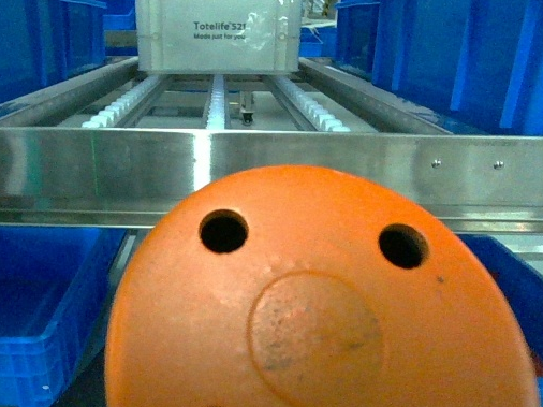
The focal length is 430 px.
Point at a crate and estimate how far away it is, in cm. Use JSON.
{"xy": [222, 20], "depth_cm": 98.6}
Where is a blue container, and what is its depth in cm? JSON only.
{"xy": [461, 53], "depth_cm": 48.3}
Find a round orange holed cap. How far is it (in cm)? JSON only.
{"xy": [299, 306], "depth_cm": 6.9}
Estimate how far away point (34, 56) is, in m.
0.690
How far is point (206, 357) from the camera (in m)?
0.067
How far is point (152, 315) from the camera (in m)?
0.071
